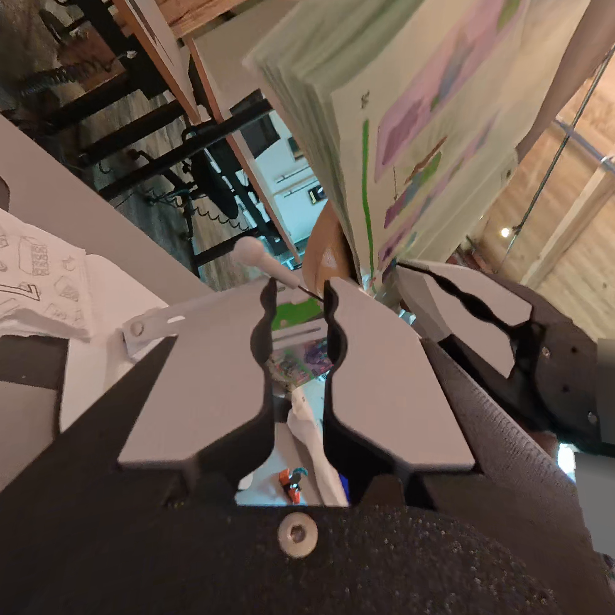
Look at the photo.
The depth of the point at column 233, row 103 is 252 centimeters.
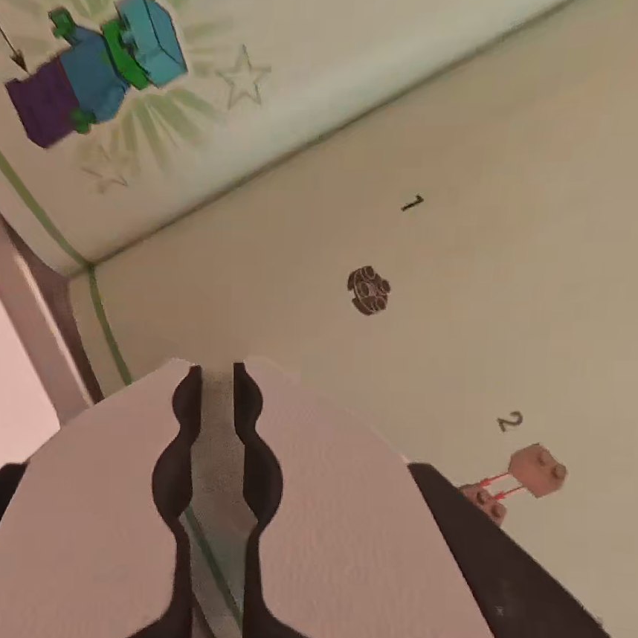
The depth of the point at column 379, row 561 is 8 centimeters.
